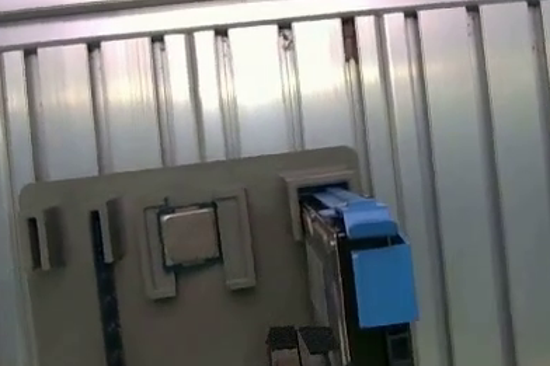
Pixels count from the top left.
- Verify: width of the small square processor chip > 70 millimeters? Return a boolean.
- False
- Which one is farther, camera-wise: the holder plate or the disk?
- The holder plate
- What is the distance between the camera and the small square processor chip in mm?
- ~327 millimeters
